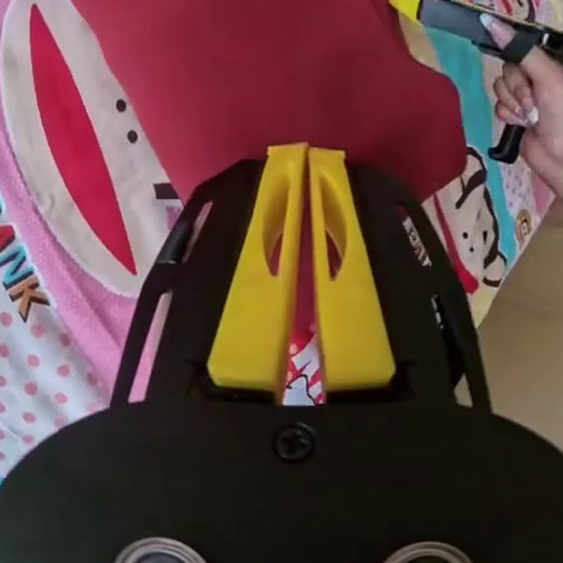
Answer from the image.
Prompt: Quick one: the spot at pixel (13, 155) nearer the lens than the spot at pixel (67, 313)? Return JSON.
Response: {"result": true}

Prompt: How do the spot at pixel (177, 346) and the spot at pixel (116, 238) compare, which is closer to the camera? Return JSON.
Response: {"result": "spot at pixel (177, 346)"}

Prompt: Find the depth of the spot at pixel (81, 309). In cm, please. Return JSON.
Response: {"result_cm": 22.0}

Prompt: Is the spot at pixel (60, 360) located more distant from the camera compared to the spot at pixel (477, 57)? Return JSON.
Response: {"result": false}

Prompt: Determine the distance from the spot at pixel (477, 57) to the spot at pixel (67, 313). In cm, please. Return JSON.
Response: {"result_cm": 53.1}

